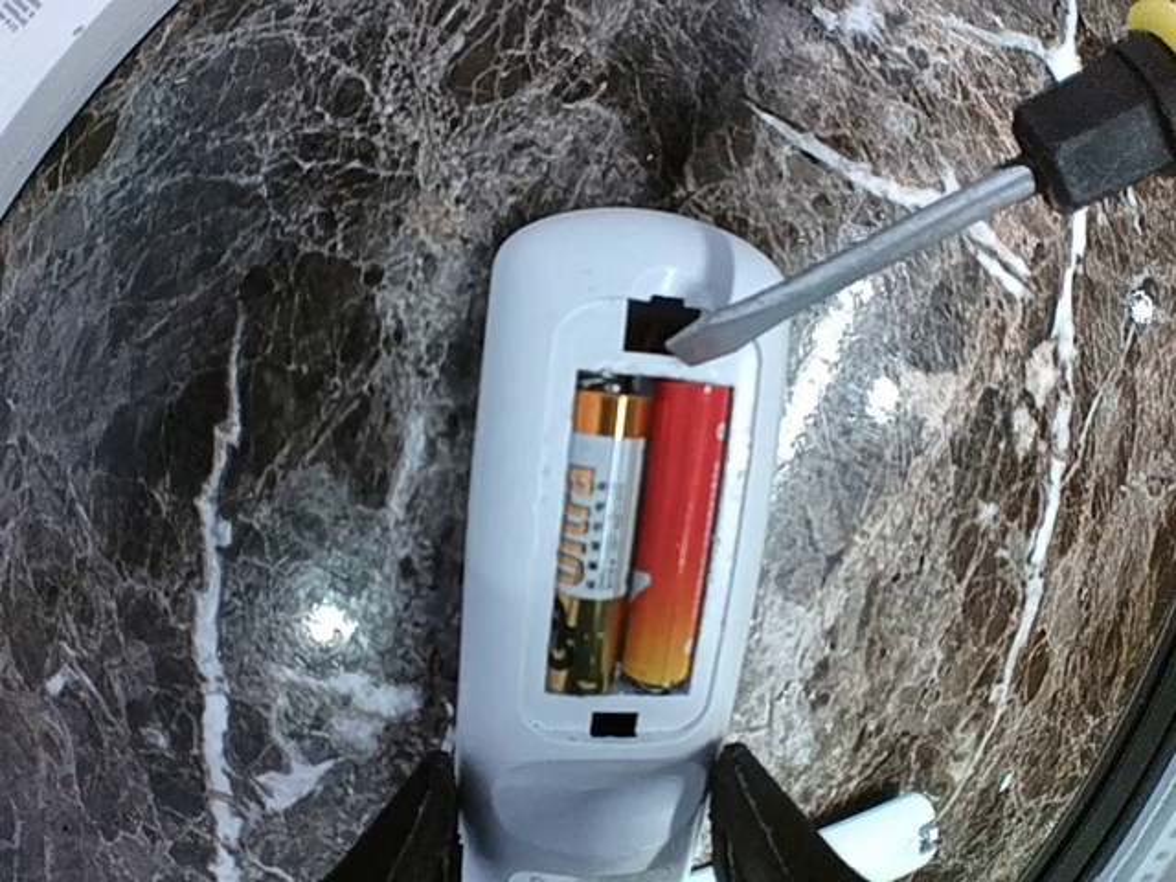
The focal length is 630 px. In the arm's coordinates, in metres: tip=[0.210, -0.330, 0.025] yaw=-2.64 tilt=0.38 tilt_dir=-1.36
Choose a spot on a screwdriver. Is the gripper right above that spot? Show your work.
Screwdriver: at (1079, 127)
Spot straight below the gripper: (587, 778)
Error right in the image: about 0.041 m
Error up in the image: about 0.085 m
Image right, in the arm's axes = (cos(yaw), sin(yaw)) = (cos(-2.64), sin(-2.64)) = (-0.877, -0.481)
Image up, in the arm's axes = (-sin(yaw), cos(yaw)) = (0.481, -0.877)
Move = error right * image right + error up * image up = 0.041 * (-0.877, -0.481) + 0.085 * (0.481, -0.877) = (0.005, -0.094) m
Target = tip + move = (0.210, -0.330) + (0.005, -0.094) = (0.215, -0.424) m
Length of the move = sqrt(0.005^2 + (-0.094)^2) = 0.094 m
Lined up (within 0.02 m)? 0.094 >= 0.02, so no
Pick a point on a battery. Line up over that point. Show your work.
Battery: at (691, 412)
Spot straight below the gripper: (587, 778)
Error right in the image: about 0.013 m
Error up in the image: about 0.058 m
Image right, in the arm's axes = (cos(yaw), sin(yaw)) = (cos(-2.64), sin(-2.64)) = (-0.877, -0.481)
Image up, in the arm's axes = (-sin(yaw), cos(yaw)) = (0.481, -0.877)
Move = error right * image right + error up * image up = 0.013 * (-0.877, -0.481) + 0.058 * (0.481, -0.877) = (0.016, -0.057) m
Target = tip + move = (0.210, -0.330) + (0.016, -0.057) = (0.226, -0.387) m
Length of the move = sqrt(0.016^2 + (-0.057)^2) = 0.059 m
Lined up already (within 0.02 m)? 0.059 >= 0.02, so no
